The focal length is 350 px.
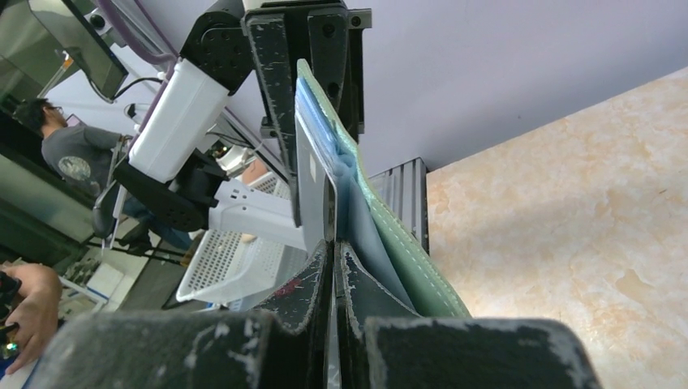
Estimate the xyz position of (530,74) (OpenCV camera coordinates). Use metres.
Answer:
(0.327, -0.215, 0.612)

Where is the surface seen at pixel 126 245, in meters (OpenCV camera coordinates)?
(-1.749, 0.395, 2.799)

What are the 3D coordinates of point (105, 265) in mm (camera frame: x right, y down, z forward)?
(-2635, 757, 3839)

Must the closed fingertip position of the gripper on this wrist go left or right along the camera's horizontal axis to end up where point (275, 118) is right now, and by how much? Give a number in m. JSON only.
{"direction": "left", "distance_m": 0.038}

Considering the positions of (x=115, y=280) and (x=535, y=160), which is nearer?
(x=535, y=160)

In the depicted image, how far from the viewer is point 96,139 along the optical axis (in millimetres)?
2432

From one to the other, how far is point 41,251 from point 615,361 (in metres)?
5.411

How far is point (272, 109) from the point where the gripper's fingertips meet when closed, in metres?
0.106

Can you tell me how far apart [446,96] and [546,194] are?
0.851ft

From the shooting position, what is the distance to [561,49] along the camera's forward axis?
0.576 metres

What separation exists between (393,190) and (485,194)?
21.3cm

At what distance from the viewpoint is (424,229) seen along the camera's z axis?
0.634m

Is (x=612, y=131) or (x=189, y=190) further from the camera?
(x=612, y=131)

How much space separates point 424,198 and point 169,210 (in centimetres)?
45.4

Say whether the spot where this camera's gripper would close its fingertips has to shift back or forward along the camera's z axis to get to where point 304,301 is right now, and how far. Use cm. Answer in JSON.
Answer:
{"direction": "back", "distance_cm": 6.6}

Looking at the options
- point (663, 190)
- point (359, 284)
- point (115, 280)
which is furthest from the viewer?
point (115, 280)

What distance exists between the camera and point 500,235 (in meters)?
0.531

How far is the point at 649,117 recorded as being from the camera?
502 millimetres

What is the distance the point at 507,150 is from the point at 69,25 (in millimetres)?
756

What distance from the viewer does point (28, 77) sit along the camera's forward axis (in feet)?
11.758

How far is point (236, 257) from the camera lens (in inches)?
38.13

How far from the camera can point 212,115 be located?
364 millimetres

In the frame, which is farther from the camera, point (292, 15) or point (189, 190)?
point (189, 190)

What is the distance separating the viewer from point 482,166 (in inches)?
25.45

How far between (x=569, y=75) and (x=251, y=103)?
0.597m

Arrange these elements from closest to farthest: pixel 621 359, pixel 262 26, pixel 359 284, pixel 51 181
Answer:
pixel 359 284 → pixel 262 26 → pixel 621 359 → pixel 51 181

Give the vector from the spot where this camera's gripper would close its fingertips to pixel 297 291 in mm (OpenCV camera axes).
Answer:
(-8, 4, -60)
